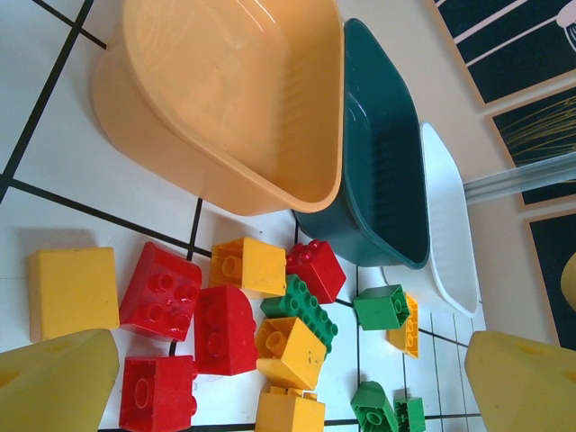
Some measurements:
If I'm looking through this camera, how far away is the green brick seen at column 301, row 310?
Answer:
0.260 meters
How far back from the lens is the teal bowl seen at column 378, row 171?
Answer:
0.439 meters
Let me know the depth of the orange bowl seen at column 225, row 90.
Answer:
0.277 meters
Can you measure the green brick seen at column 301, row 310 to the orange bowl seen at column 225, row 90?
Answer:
0.178 meters
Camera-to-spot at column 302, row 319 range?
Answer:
0.250 meters
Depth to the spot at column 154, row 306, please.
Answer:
0.173 meters
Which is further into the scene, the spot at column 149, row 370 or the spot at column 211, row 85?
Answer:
the spot at column 211, row 85
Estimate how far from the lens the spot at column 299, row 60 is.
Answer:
0.341 meters
